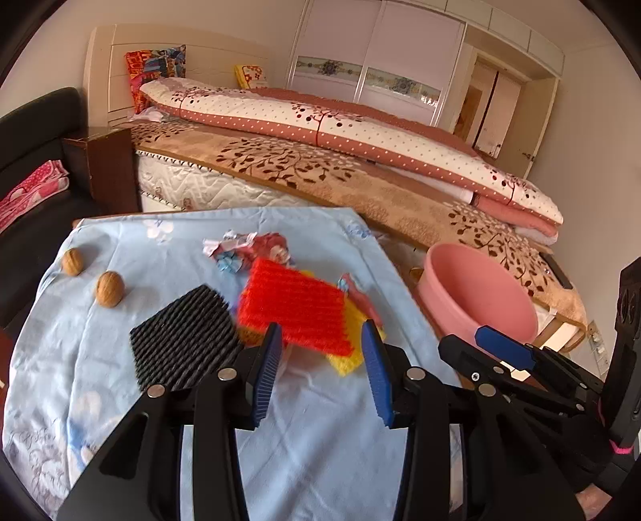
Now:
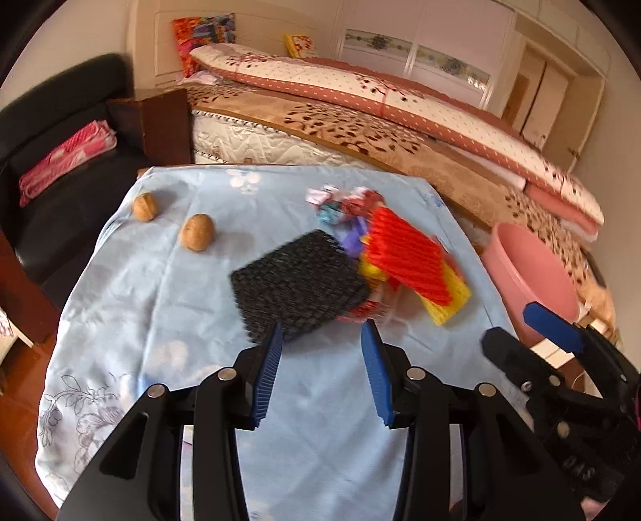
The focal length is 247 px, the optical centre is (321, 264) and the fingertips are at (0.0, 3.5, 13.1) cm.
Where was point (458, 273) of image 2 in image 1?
[373, 314]
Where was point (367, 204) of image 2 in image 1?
[259, 252]
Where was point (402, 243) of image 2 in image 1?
[283, 296]
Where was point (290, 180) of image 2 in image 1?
[202, 228]
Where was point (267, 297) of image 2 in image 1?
[155, 356]
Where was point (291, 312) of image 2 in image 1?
[172, 372]
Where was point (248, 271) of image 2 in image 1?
[143, 329]
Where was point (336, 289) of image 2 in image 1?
[212, 349]
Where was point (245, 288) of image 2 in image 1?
[140, 346]
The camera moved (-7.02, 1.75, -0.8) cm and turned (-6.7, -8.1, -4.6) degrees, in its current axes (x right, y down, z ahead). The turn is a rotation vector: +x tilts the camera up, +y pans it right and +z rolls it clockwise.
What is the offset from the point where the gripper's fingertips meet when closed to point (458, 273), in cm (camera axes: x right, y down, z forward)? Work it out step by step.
Match in image 1: (373, 314)
Lens distortion: too large to triangulate
Depth ≈ 24.3 cm
Right of the camera ≈ 15.2 cm
Down from the camera ≈ 1.0 cm
From the fingertips = (right, down, depth) - fingertips = (15.2, 1.0, 24.3) - (0.0, 3.5, 13.1) = (15.2, -2.5, 11.2) cm
Between the fingers? no
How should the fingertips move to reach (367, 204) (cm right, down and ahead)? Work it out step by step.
Match in image 1: (259, 252)
Lens distortion: small
Corrected for the turn = (259, 252) rotated by (6.7, 8.1, 4.6) degrees = (297, 220)
Disparity in x = 297 - 367 = -70 px
Pixels from centre = 297 - 321 = -24 px
Depth = (focal length · move right - pixels from centre · move ahead) / disparity = (247 · (-7.02) - (-24) · (-0.8)) / (-70) = (-1733.94 - 19.2) / (-70) = -1753.14 / (-70) = 25.0 cm
Right of the camera ≈ 4.8 cm
Down from the camera ≈ -6.2 cm
From the fingertips = (right, down, depth) - fingertips = (4.8, -6.2, 25.0) - (0.0, 3.5, 13.1) = (4.8, -9.7, 11.9) cm
Between the fingers? no
